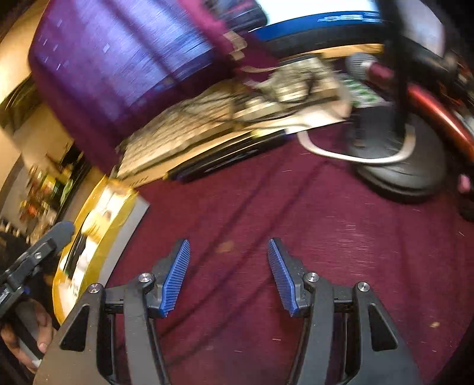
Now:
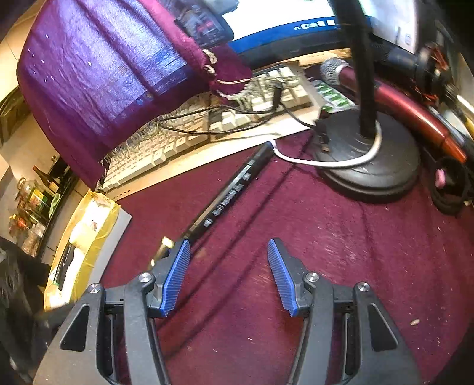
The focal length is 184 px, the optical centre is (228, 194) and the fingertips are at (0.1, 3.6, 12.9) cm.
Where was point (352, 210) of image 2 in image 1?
[384, 209]
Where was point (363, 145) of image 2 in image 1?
[397, 143]
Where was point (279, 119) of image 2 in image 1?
[308, 111]
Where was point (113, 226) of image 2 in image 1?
[129, 215]
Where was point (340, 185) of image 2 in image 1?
[373, 182]
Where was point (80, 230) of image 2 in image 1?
[93, 219]
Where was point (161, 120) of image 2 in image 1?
[182, 106]
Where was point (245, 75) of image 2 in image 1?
[271, 63]
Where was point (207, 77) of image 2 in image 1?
[231, 64]
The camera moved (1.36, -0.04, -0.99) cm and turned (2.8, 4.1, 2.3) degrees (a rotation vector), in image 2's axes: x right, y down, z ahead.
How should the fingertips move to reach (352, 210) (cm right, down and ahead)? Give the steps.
Match in image 1: (384, 209)
Lens distortion: too large to triangulate
Depth ≈ 11.1 cm
Right of the camera ≈ 9.0 cm
Down from the camera ≈ 1.1 cm
Offset = (right, down, depth) - fingertips = (9.0, 1.1, 11.1) - (0.1, 3.6, 12.9) = (8.9, -2.5, -1.8) cm
Between the fingers? no
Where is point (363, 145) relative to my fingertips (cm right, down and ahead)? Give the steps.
Match in image 1: (397, 143)
Lens distortion: too large to triangulate
Depth ≈ 11.2 cm
Right of the camera ≈ 10.7 cm
Down from the camera ≈ -3.9 cm
Offset = (right, down, depth) - fingertips = (10.7, -3.9, 11.2) - (0.1, 3.6, 12.9) = (10.6, -7.5, -1.7) cm
Between the fingers? no
